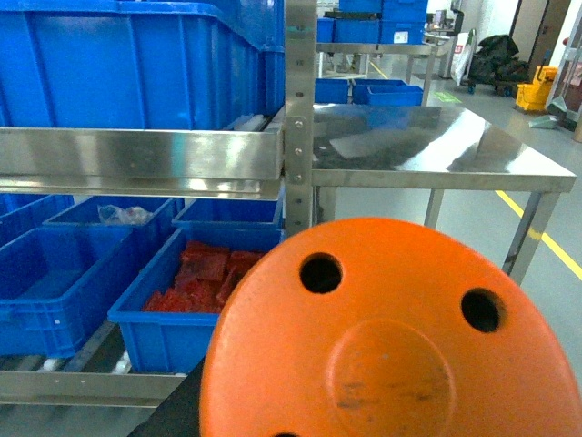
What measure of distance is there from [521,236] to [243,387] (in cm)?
93.5

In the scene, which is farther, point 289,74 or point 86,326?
point 86,326

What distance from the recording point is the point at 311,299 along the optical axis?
3.11 inches

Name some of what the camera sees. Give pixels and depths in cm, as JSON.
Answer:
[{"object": "orange cap", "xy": [391, 346], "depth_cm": 7.3}]

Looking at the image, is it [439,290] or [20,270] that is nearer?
[439,290]

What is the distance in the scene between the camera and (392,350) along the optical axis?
73 millimetres

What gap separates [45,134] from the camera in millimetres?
502

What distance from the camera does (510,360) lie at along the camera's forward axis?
0.234 ft

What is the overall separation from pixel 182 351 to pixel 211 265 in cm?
32.7

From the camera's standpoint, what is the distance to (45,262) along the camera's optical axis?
46.49 inches

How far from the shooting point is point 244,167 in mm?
524

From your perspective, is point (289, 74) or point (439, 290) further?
point (289, 74)

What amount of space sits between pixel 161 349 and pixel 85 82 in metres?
0.560

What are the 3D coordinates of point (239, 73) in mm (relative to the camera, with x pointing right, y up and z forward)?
(-106, 284, 673)

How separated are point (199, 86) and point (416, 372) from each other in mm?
500

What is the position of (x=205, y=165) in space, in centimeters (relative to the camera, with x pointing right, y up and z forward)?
(-13.0, 8.8, 52.1)

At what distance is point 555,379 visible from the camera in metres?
0.069

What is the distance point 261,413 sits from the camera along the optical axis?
0.068 metres
